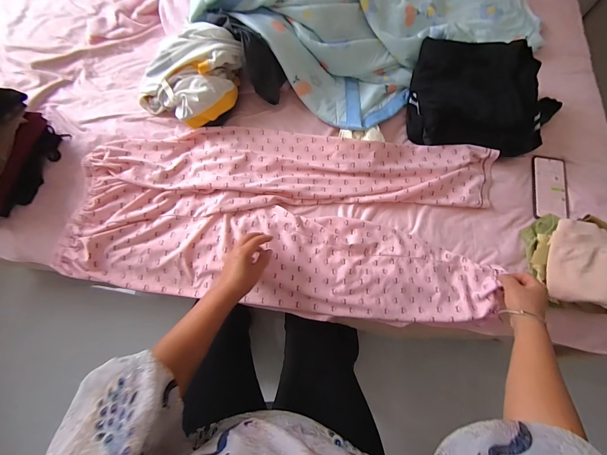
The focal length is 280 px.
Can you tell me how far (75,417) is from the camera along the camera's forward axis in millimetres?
349

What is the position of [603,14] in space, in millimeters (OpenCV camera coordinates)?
(1488, -1060, 1367)

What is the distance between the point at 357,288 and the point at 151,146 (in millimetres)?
559

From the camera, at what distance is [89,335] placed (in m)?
1.380

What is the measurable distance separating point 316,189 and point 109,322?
4.588 ft

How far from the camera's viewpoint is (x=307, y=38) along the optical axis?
66.8 cm

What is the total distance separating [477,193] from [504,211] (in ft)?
0.260

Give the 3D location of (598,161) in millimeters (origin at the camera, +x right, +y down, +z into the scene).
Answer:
(706, -158, 662)

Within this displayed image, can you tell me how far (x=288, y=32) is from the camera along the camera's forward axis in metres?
0.657

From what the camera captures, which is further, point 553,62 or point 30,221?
point 553,62

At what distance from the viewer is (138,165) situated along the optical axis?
0.630m

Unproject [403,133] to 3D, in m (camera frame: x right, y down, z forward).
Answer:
(0.254, -0.240, 0.714)

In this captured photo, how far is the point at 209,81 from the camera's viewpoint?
0.625 m

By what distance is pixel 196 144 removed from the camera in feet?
2.220

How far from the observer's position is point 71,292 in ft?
4.434

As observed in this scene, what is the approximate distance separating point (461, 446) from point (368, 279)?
295mm

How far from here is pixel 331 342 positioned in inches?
24.95

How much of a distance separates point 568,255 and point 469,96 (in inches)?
15.28

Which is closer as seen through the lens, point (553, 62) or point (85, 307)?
point (553, 62)

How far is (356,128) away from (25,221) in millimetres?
778

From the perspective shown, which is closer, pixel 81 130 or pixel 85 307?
pixel 81 130

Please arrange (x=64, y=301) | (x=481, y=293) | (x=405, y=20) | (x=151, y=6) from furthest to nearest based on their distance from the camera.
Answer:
(x=64, y=301)
(x=151, y=6)
(x=405, y=20)
(x=481, y=293)

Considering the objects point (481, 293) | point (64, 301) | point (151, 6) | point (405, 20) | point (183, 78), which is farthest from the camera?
point (64, 301)
